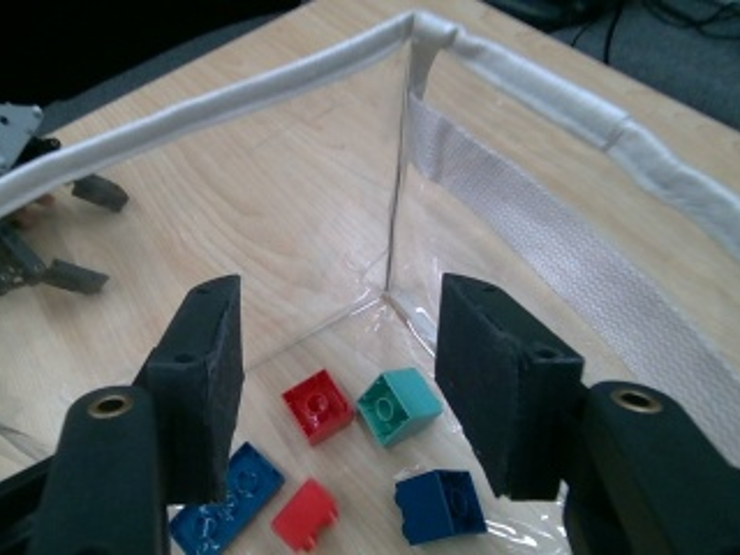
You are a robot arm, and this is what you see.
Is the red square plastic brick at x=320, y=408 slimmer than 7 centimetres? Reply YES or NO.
YES.
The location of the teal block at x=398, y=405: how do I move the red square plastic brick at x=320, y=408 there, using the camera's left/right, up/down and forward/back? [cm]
4.4 centimetres right, 0.4 centimetres up, 1.0 centimetres back.
